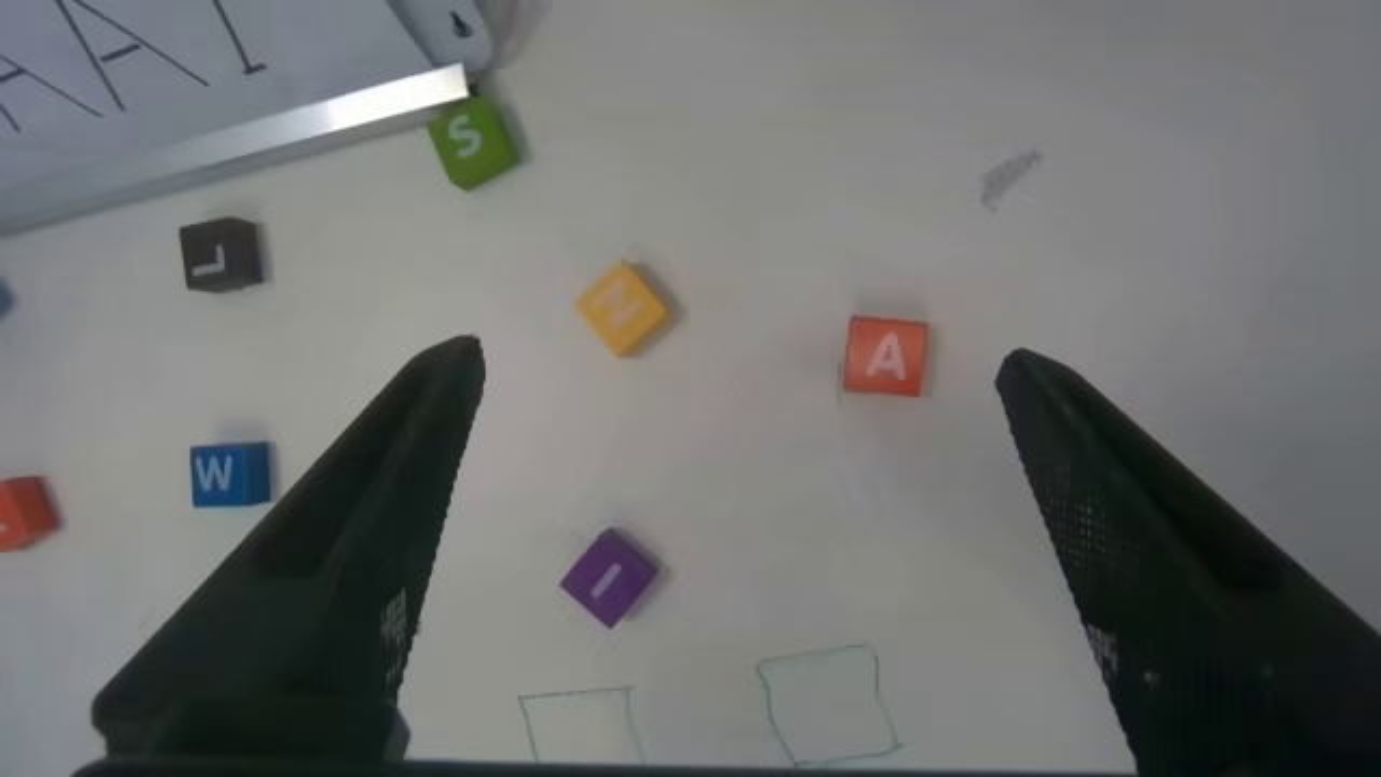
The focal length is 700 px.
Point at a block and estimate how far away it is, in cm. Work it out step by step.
Pixel: (885, 359)
Edges: (846, 353), (925, 360)
Apparent size = √((925 − 846)² + (360 − 353)²) = 79 px
True size ≈ 3.1 cm
Depth = focal length × true size / apparent size = 700 × 3.1 / 79 = 27.5 cm
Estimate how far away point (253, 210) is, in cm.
33.8
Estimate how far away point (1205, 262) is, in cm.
27.3
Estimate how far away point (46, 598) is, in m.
0.36
